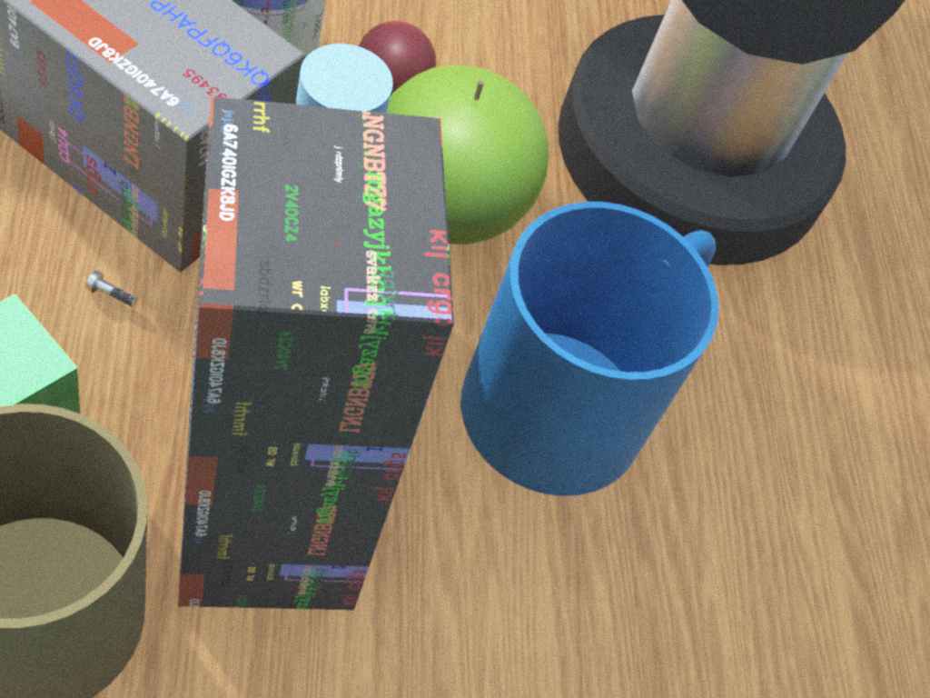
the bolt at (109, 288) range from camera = 22.8 inches
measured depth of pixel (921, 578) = 23.3 inches
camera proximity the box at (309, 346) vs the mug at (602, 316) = the box
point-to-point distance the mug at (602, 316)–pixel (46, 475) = 9.6 inches
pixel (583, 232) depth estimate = 21.8 inches
